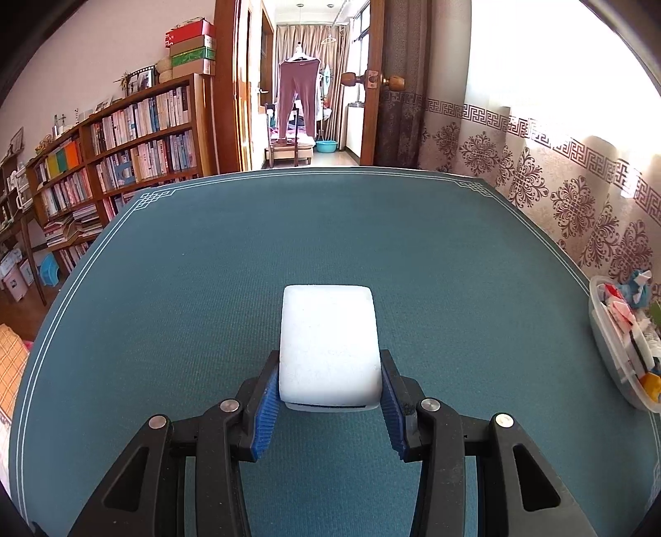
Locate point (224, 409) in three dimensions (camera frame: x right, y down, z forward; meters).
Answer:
(-0.037, 0.041, 0.075)

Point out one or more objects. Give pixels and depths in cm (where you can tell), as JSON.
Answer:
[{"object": "bookshelf", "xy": [124, 157]}, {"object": "bin", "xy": [612, 364]}, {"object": "white rounded block", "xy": [329, 347], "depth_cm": 10.9}, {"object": "teal table mat", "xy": [289, 248], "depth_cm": 25.7}, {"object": "open doorway", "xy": [306, 103], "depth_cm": 205.6}]

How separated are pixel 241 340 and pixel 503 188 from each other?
0.64 meters

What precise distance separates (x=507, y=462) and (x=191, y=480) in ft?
0.52

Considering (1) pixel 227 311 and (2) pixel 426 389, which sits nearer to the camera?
(2) pixel 426 389

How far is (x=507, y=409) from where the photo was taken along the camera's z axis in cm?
13.7

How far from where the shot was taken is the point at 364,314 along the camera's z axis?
0.12 metres

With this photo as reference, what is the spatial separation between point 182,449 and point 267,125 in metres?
3.25

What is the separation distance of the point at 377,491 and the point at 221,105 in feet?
5.07

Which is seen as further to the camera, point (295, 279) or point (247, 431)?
point (295, 279)

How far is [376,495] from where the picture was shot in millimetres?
105

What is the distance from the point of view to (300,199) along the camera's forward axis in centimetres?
33.9

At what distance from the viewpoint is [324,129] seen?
361.4cm

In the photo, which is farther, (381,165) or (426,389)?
(381,165)

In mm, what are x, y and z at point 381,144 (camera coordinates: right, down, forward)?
(201, -592, 898)

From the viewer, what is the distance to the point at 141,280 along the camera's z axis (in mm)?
214

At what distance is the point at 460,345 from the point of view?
180 mm

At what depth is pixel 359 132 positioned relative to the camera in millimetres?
3193
